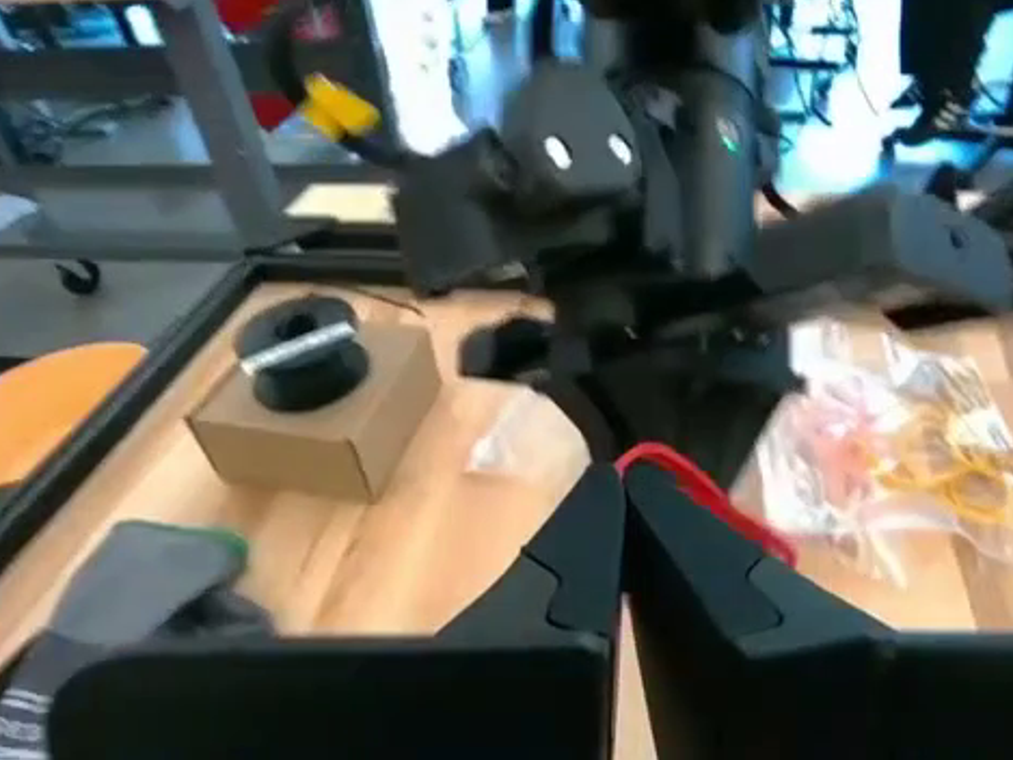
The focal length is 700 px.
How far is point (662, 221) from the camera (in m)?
0.19
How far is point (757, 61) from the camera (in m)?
0.22
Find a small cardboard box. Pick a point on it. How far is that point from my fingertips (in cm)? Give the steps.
Where the fingertips would meet: at (624, 503), depth ≈ 11.0 cm
Small cardboard box: at (322, 452), depth ≈ 37.7 cm
Ahead = object depth - fingertip depth = 37.7 - 11.0 = 26.7 cm
Right of the fingertips ≈ -13.8 cm
Down from the fingertips ≈ 1.9 cm
Distance = √(ahead² + right² + down²) = √(26.7² + (-13.8)² + 1.9²) = 30.1 cm
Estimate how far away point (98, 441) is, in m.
0.44
